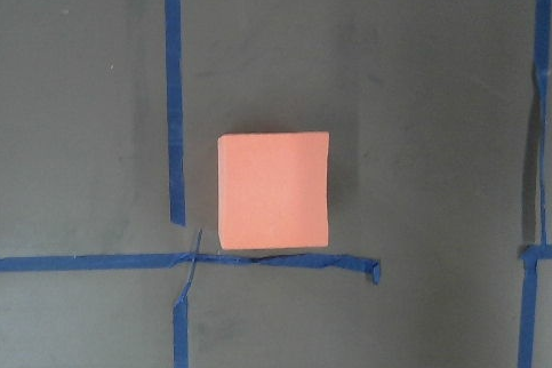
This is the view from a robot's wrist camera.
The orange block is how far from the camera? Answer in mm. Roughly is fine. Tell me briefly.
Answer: Estimated at 289 mm.
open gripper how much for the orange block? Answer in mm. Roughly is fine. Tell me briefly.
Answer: Probably around 58 mm.
